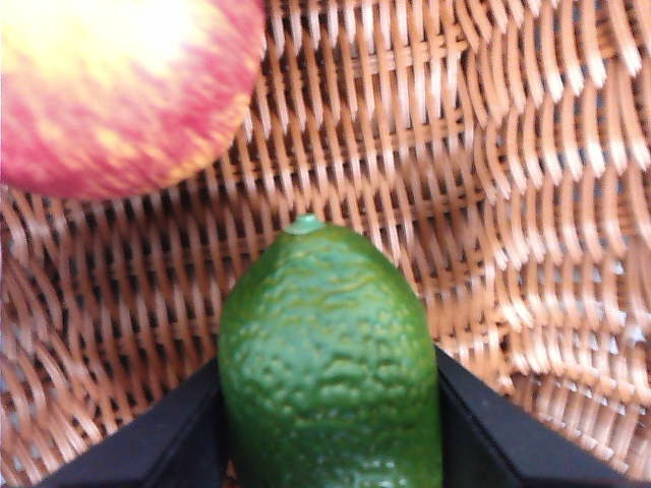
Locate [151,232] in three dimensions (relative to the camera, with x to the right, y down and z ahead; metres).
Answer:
(-0.054, -0.004, 0.138)

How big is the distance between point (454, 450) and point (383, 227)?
7.2 cm

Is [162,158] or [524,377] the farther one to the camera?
[524,377]

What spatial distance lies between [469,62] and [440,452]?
0.11m

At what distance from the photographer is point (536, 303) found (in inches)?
5.45

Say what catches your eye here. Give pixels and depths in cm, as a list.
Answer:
- bumpy green avocado (331, 367): 8.3 cm
- wicker basket (529, 203): 13.1 cm

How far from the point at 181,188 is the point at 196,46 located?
6.6cm

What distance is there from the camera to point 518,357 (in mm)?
151

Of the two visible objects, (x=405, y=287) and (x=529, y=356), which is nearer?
(x=405, y=287)

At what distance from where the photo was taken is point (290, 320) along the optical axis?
8.7 centimetres

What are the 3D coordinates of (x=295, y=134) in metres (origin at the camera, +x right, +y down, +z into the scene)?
(-0.011, -0.033, 0.140)

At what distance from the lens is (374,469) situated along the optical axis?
0.08 m

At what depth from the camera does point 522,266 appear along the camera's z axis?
14.1 centimetres

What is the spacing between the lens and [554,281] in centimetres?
13.1

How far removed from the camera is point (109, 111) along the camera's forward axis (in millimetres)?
75

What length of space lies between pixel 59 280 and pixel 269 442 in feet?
0.29

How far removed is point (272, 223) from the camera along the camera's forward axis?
0.14 m

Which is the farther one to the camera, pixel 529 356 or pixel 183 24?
pixel 529 356
